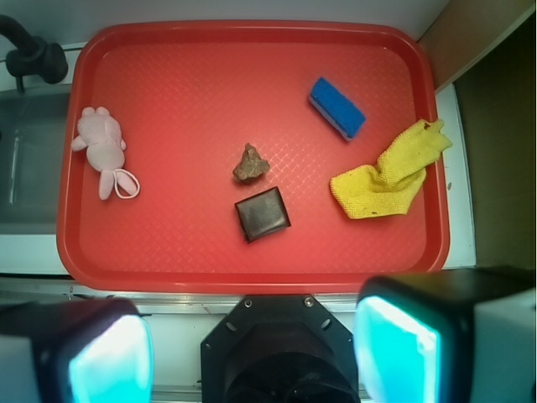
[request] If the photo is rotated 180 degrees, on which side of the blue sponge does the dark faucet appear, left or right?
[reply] Right
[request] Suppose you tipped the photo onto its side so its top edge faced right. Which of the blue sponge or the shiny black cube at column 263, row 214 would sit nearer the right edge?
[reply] The blue sponge
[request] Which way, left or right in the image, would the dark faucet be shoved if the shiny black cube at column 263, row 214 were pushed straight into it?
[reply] Left
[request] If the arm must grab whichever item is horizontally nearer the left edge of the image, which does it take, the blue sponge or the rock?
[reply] The rock
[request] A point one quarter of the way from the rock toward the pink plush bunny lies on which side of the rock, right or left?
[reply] Left
